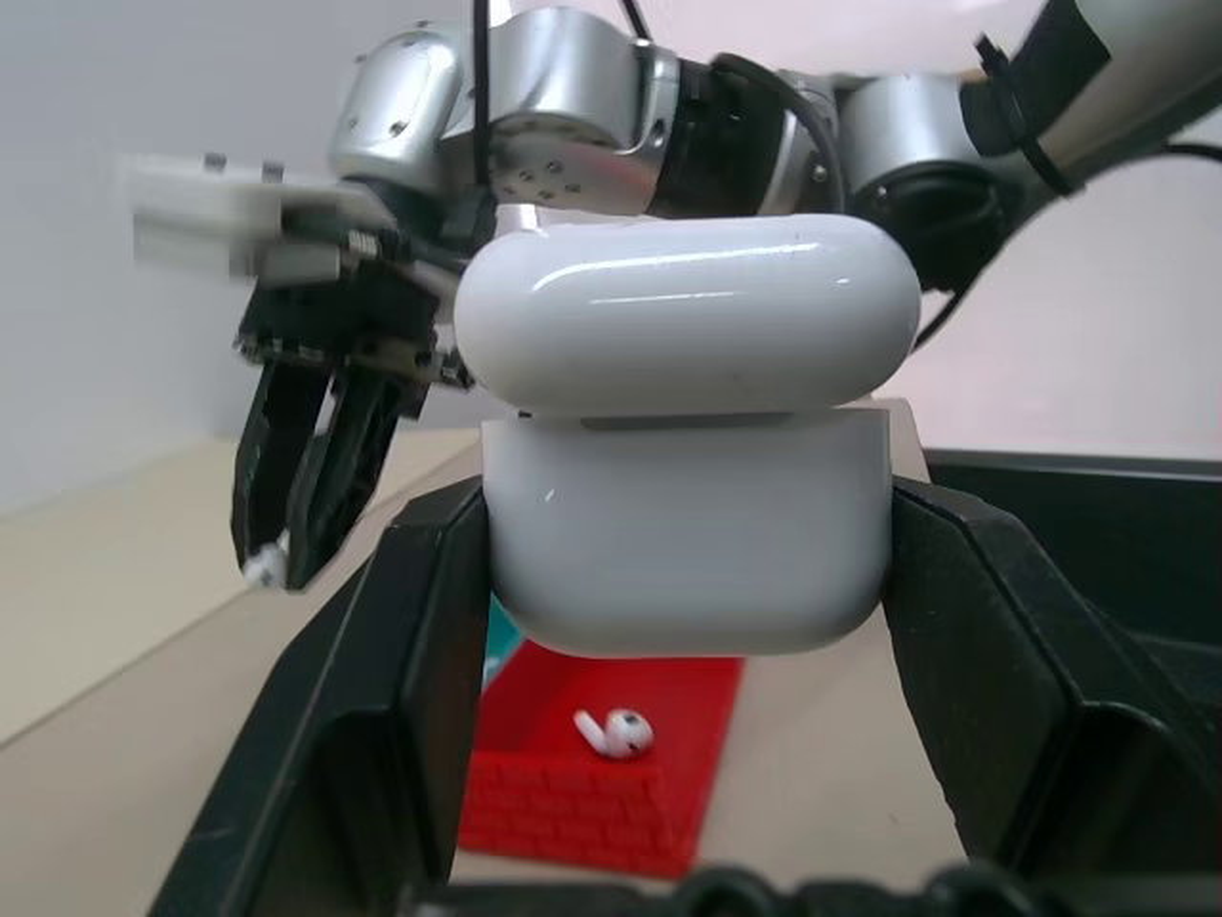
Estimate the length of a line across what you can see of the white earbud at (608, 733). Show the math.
True size ≈ 2.4 cm
Opposite edges: (581, 733), (652, 733)
Size in the image = 652 - 581 = 71 px
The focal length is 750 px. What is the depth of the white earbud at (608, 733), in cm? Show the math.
Depth = focal length · true size / size in the image = 750 · 2.4 / 71 = 25.4 cm
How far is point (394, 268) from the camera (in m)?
0.222
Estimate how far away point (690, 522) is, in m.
0.087
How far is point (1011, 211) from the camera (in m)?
0.276
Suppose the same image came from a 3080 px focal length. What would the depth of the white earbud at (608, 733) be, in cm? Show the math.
Depth = focal length · true size / size in the image = 3080 · 2.4 / 71 = 104.1 cm
